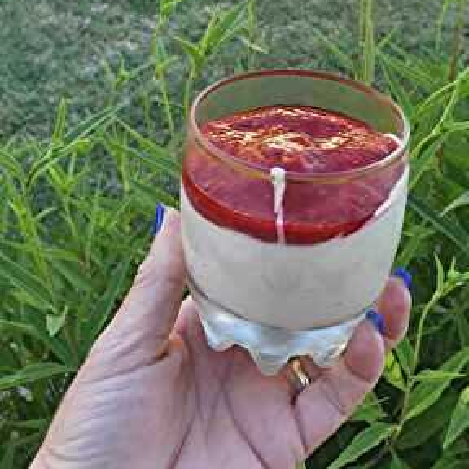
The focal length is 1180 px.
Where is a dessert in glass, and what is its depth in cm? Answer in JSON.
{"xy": [292, 210], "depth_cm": 38.8}
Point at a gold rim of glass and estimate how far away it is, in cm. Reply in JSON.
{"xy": [293, 175], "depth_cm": 38.4}
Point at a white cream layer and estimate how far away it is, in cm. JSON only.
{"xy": [293, 269], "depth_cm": 39.8}
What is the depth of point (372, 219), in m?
0.40
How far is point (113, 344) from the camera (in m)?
0.48
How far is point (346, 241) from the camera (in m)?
0.40
